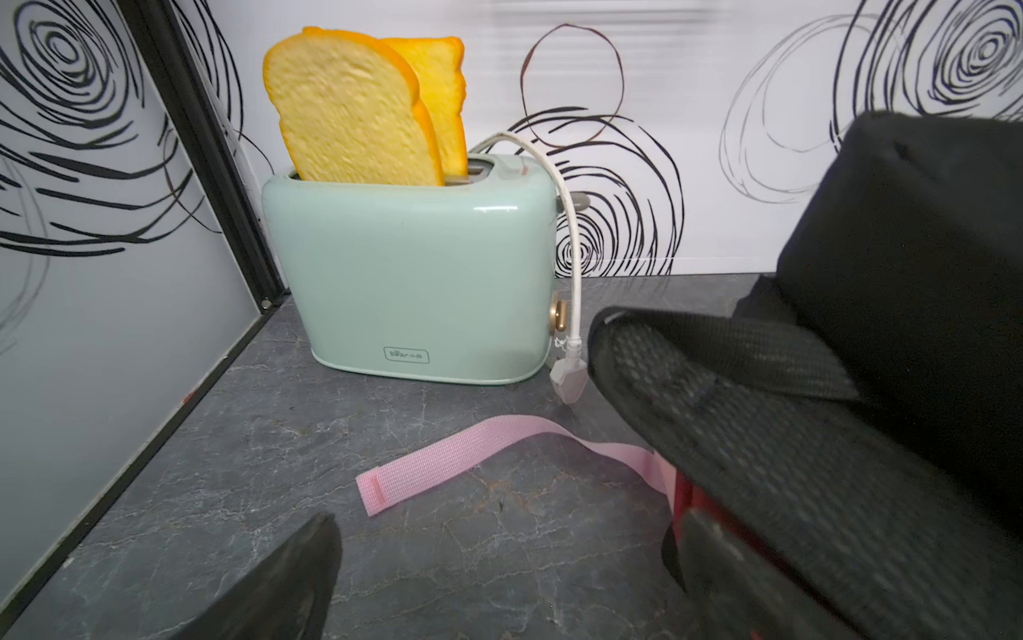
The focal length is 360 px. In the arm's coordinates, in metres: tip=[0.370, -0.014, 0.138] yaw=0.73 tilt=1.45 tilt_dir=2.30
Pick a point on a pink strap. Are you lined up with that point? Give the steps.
Pink strap: pixel (471, 449)
Going straight down, the gripper lands: below the image
Offset right in the image: about -0.027 m
Offset up in the image: about 0.120 m
Image right, in the arm's axes = (cos(yaw), sin(yaw)) = (cos(0.73), sin(0.73)) = (0.745, 0.667)
Image up, in the arm's axes = (-sin(yaw), cos(yaw)) = (-0.667, 0.745)
Move = offset right * image right + offset up * image up = -0.027 * (0.745, 0.667) + 0.120 * (-0.667, 0.745) = (-0.100, 0.071) m
New position = tip + move = (0.370, -0.014) + (-0.100, 0.071) = (0.270, 0.057) m
Distance to move = sqrt((-0.100)^2 + 0.071^2) = 0.123 m
Lined up (within 0.02 m)? 0.123 >= 0.02, so no
